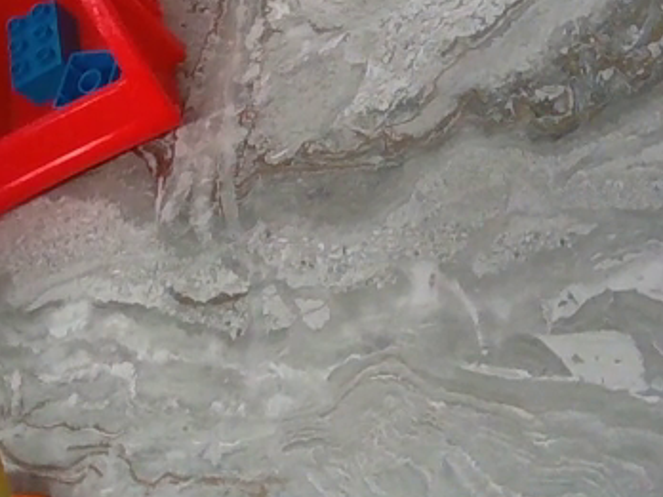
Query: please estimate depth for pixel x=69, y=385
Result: 34.1 cm
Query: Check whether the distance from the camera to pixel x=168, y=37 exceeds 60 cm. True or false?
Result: false
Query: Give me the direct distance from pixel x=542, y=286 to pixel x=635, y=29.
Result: 11.0 cm
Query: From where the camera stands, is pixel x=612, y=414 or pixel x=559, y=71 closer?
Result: pixel x=612, y=414
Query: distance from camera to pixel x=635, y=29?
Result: 28.2 cm
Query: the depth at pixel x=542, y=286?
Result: 26.8 cm
